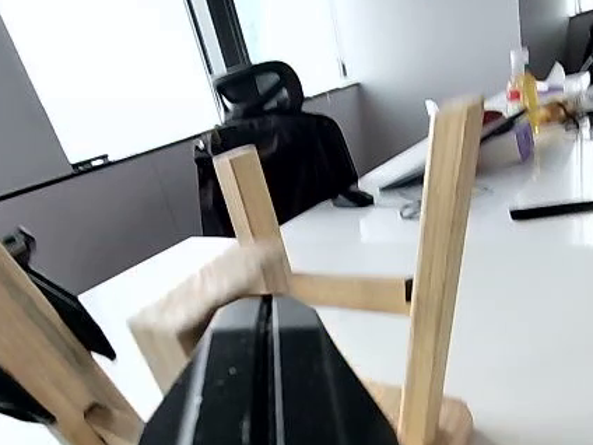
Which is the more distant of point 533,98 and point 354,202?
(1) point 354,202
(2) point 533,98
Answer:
2
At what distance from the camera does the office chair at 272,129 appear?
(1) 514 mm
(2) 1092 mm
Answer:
2
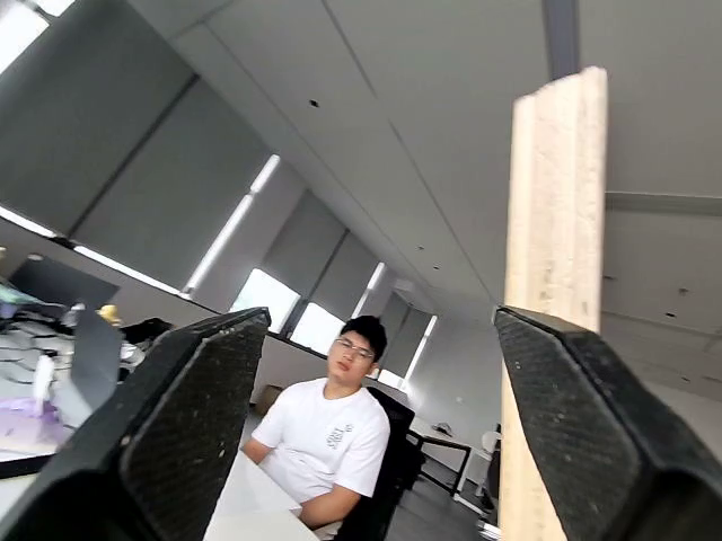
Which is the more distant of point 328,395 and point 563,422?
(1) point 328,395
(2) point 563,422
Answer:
1
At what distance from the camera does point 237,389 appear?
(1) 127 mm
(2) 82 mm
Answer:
2
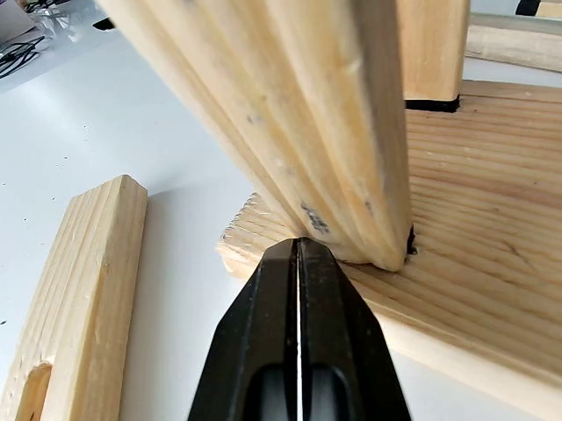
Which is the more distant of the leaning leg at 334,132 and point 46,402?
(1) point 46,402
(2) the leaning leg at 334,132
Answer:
1
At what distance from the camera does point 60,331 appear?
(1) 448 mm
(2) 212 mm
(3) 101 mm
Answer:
3
